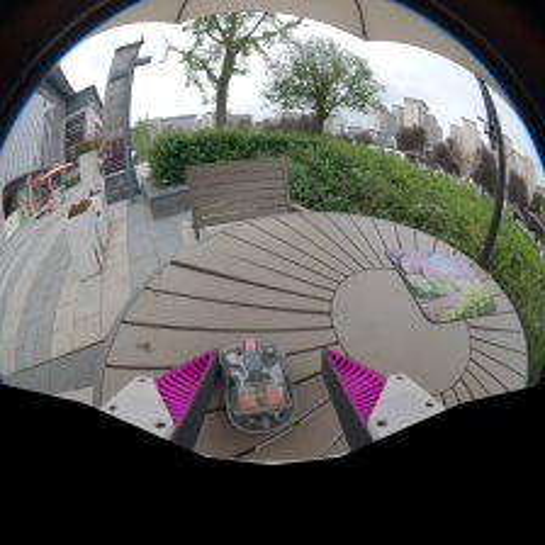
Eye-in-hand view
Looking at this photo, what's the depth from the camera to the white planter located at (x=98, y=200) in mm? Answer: 2012 mm.
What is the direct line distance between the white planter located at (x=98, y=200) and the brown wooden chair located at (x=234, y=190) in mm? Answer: 2521 mm.
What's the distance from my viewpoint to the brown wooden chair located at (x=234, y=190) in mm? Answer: 937 mm.
